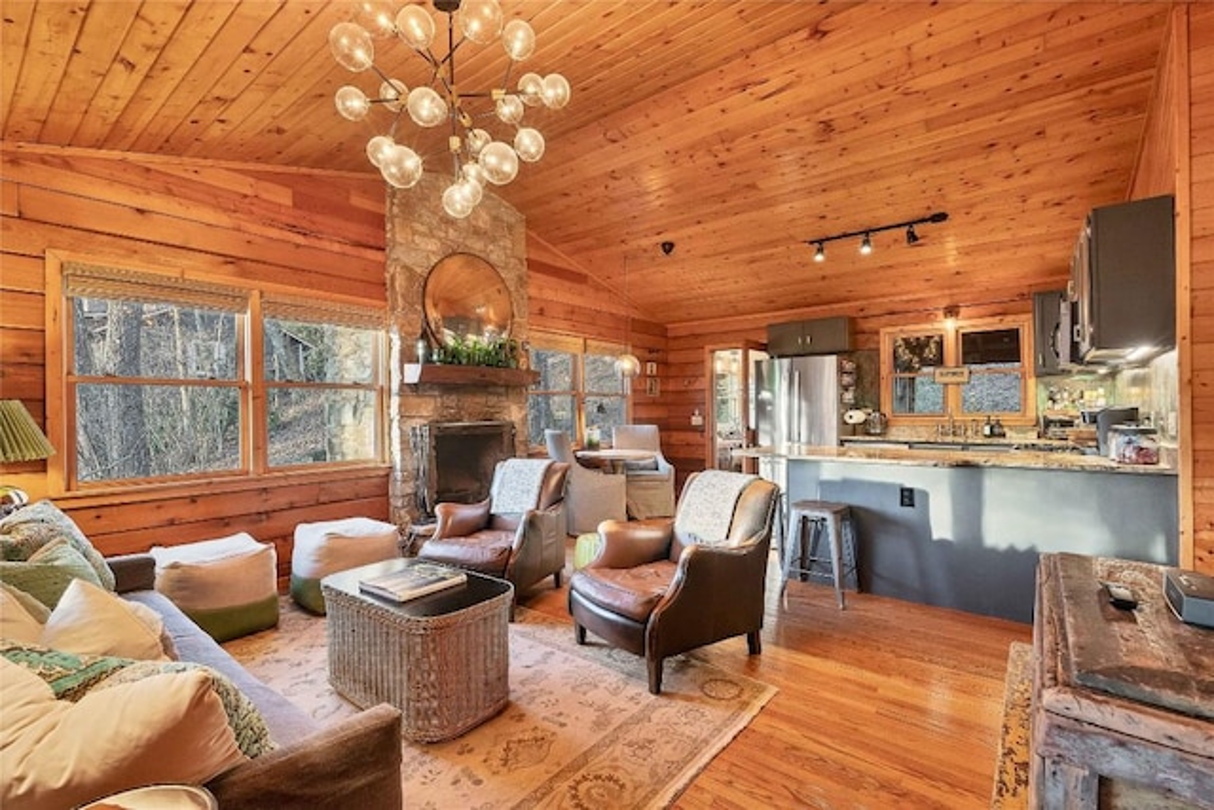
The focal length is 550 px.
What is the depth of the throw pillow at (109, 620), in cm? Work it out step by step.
Endpoints: (44, 626), (174, 652)
Real span ~ 32.6 cm
Span in pixels = sqrt((174 - 44)**2 + (652 - 626)**2) = 133 px
Distance from the camera = focal length * real span / span in pixels = 550 * 32.6 / 133 = 134.8 cm
